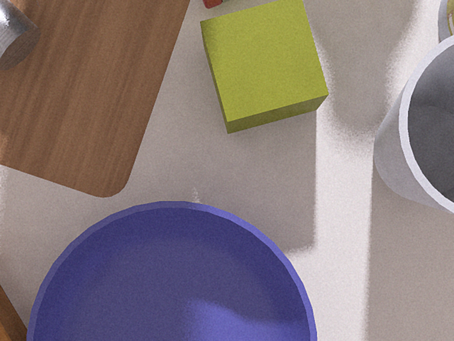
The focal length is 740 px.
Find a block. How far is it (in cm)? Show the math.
Pixel: (264, 64)
Edges: (213, 78), (315, 50)
Apparent size = √((315 - 213)² + (78 - 50)²) = 106 px
Real size ≈ 4.6 cm
Depth = focal length · real size / apparent size = 740 · 4.6 / 106 = 32.1 cm
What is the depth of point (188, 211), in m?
0.327
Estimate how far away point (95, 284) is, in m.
0.343
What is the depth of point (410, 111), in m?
0.355
